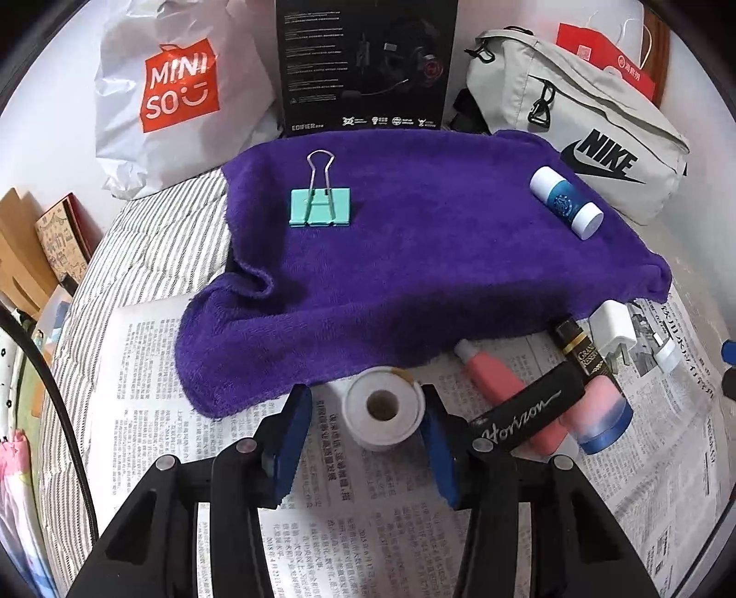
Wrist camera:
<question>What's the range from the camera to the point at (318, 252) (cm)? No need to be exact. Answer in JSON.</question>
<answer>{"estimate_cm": 17}</answer>
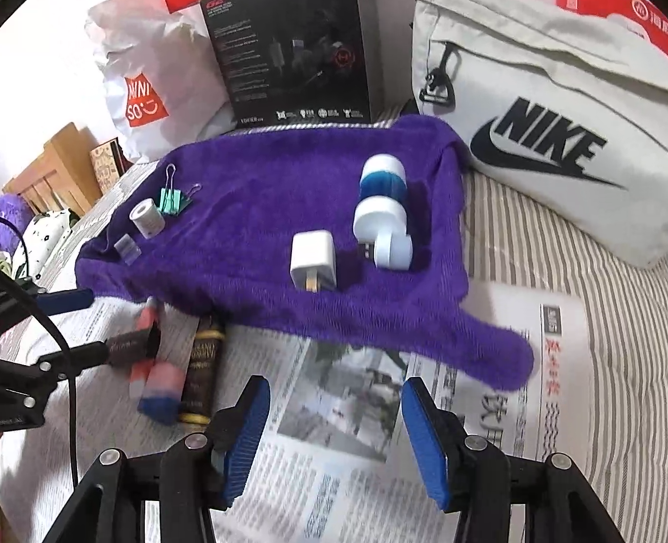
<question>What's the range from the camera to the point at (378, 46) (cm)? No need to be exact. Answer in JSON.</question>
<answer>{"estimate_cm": 33}</answer>
